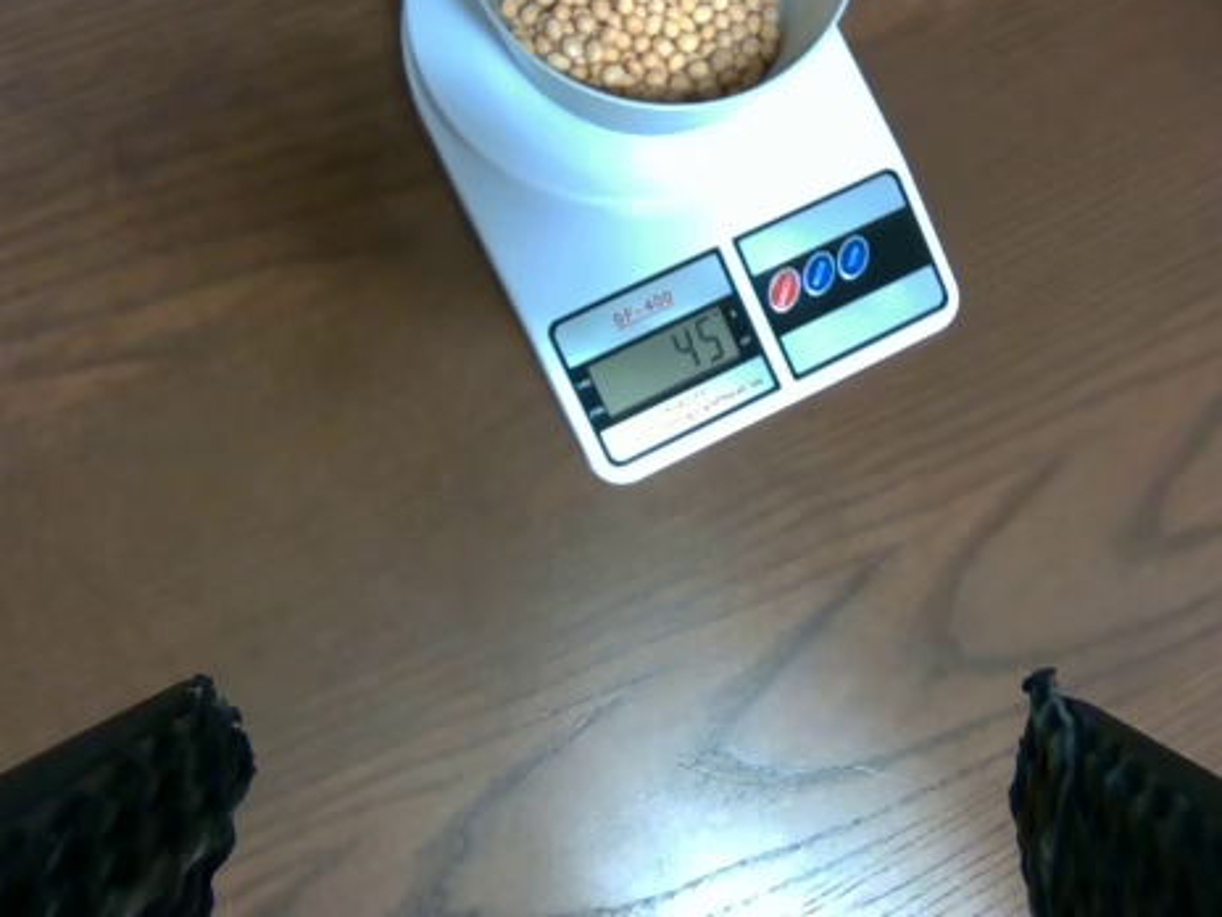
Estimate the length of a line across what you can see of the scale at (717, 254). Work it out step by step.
Actual span: about 15.0 cm
Edges: (485, 244), (855, 64)
Span in the image = sqrt((855 - 485)^2 + (244 - 64)^2) = 411 px
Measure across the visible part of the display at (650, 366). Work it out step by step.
Actual span: about 5.1 cm
Edges: (600, 391), (728, 329)
Span in the image = sqrt((728 - 600)^2 + (391 - 329)^2) = 142 px
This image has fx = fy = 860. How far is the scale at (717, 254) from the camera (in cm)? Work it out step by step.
Depth = focal length * actual span / span in the image = 860 * 15.0 / 411 = 31.4 cm
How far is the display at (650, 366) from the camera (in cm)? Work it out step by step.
Depth = focal length * actual span / span in the image = 860 * 5.1 / 142 = 30.9 cm
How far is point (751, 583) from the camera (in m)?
0.32
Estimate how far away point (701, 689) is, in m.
0.31
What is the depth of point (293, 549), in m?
0.30
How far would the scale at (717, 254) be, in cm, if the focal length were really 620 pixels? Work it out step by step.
Depth = focal length * actual span / span in the image = 620 * 15.0 / 411 = 22.6 cm
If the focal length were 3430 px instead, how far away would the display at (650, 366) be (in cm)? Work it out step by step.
Depth = focal length * actual span / span in the image = 3430 * 5.1 / 142 = 123.2 cm
